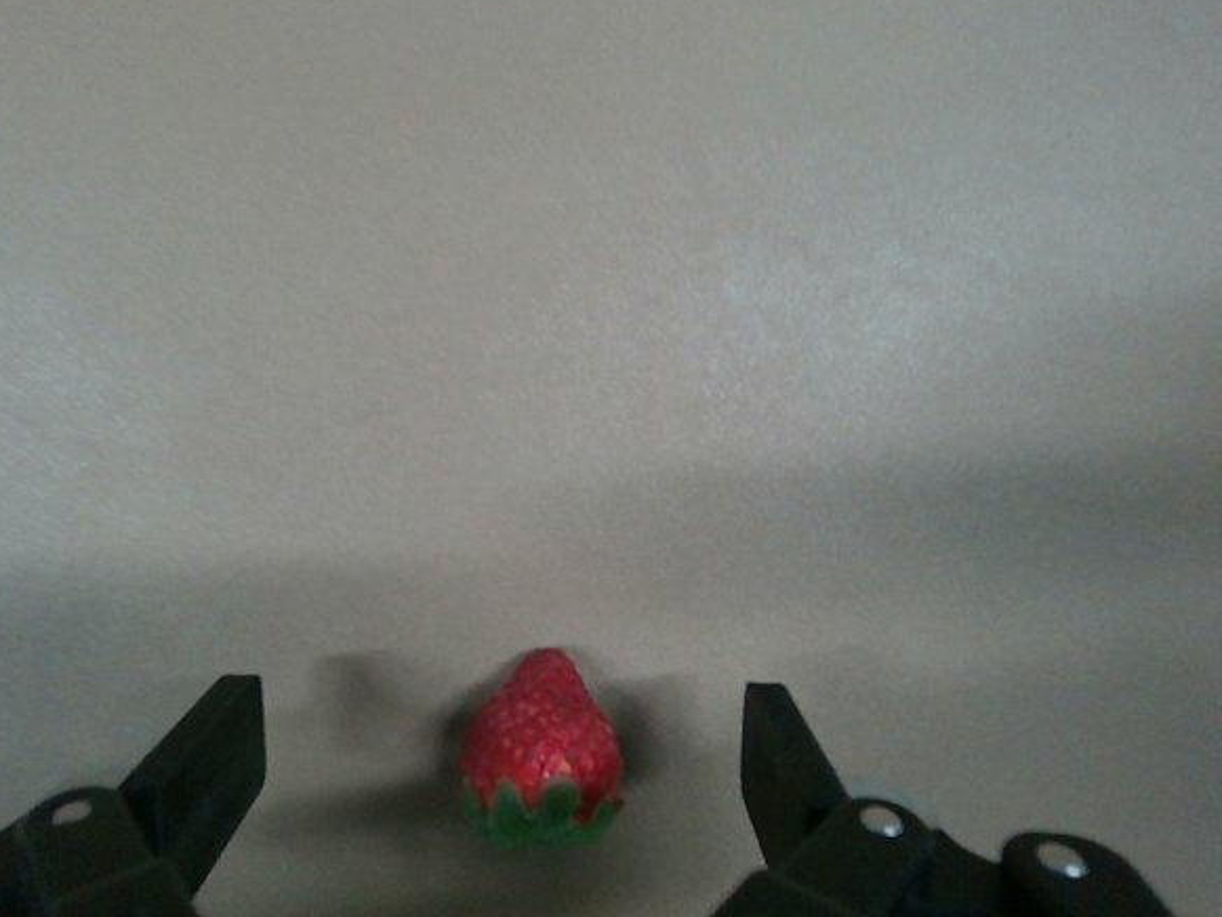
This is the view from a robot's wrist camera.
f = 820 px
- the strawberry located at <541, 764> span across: 2.8 centimetres
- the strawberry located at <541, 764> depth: 13.9 centimetres
